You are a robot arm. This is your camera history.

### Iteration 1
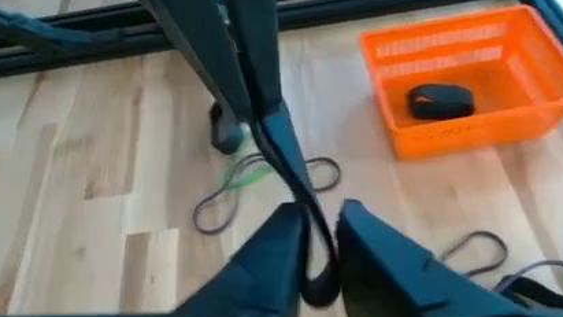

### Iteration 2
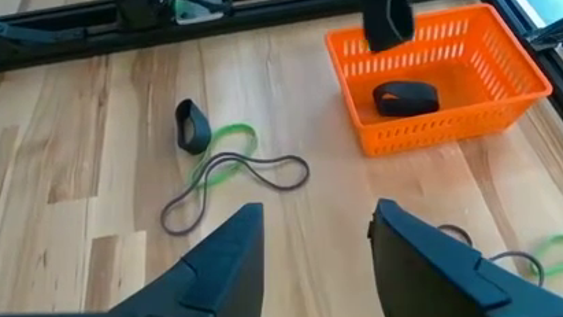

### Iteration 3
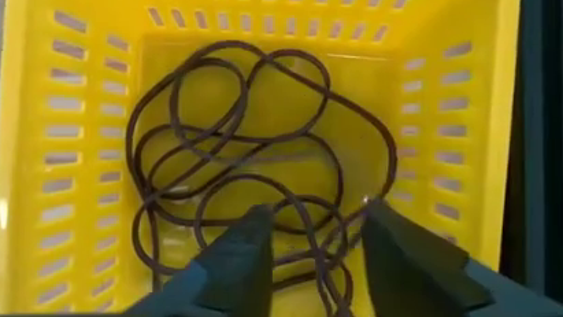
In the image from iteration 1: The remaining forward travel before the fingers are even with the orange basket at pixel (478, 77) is 31.0 centimetres.
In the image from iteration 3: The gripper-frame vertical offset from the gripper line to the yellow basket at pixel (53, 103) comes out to 2.5 centimetres up.

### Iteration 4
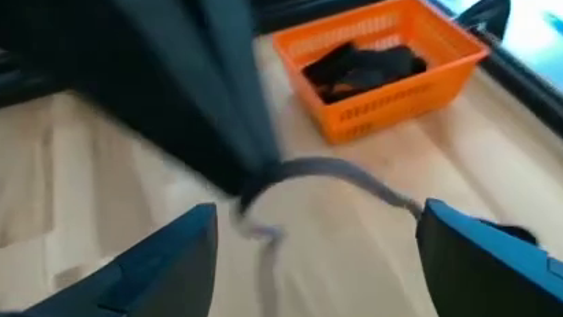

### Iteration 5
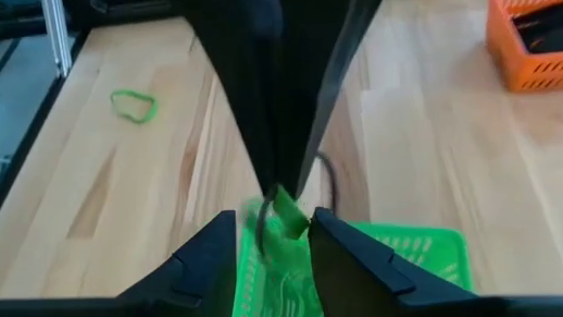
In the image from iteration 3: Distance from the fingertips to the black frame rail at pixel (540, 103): 8.4 centimetres.
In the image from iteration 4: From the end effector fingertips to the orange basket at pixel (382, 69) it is 30.7 centimetres.
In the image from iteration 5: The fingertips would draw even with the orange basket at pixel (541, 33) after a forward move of 27.4 centimetres.
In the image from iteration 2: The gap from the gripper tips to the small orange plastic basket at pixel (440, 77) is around 34.8 centimetres.
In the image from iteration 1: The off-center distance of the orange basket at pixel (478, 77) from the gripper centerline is 17.0 centimetres to the right.
